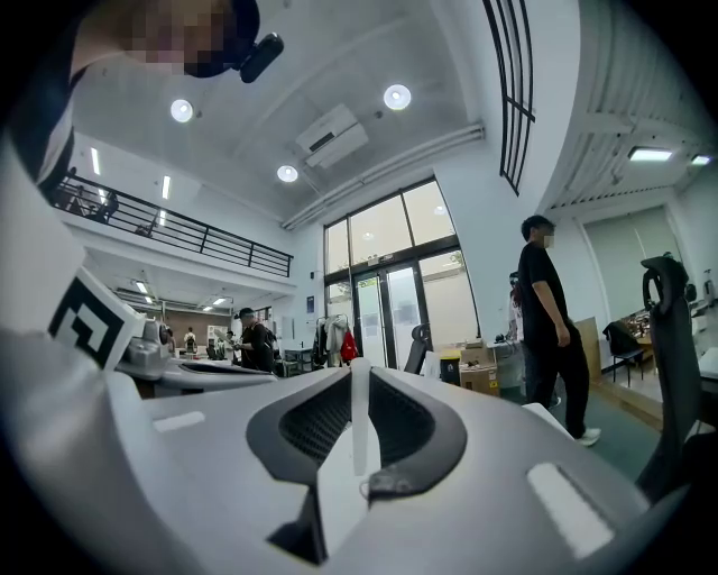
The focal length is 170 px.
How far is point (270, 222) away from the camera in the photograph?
495.1 centimetres

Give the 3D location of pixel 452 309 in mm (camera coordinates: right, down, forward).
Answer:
(1700, 458, 2910)

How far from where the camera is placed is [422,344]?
1272mm

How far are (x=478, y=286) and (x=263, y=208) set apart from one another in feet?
19.701

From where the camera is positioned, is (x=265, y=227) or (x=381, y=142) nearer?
(x=381, y=142)

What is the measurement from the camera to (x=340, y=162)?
4084 mm

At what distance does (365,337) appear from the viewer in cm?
379.9

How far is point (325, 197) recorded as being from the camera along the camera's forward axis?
4.308 m

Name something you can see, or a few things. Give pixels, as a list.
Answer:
- straw [356, 417]

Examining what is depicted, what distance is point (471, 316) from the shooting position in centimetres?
269.3

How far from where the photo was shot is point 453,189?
2927mm

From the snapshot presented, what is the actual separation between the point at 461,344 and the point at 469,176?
10.755ft

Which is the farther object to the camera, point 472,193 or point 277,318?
point 277,318

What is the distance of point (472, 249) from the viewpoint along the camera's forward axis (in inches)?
102.29

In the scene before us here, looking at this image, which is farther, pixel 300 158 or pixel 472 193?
pixel 300 158

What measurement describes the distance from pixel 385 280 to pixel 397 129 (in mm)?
3693

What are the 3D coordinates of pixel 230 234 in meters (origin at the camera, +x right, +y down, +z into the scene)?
(-3.450, -1.338, 3.724)

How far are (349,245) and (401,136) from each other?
312.8cm
